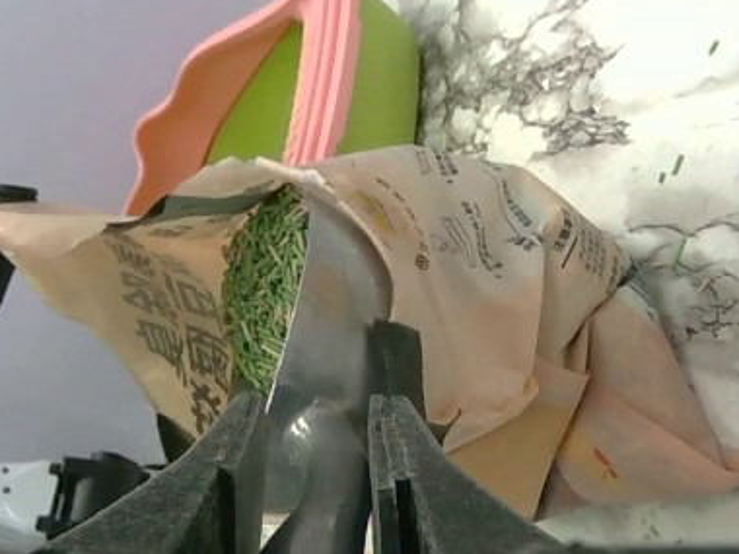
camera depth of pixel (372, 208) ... 21.2 cm
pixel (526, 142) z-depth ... 43.6 cm
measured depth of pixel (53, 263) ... 22.3 cm
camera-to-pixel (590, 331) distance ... 27.8 cm
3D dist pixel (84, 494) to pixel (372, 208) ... 51.1 cm
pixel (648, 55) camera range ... 36.5 cm
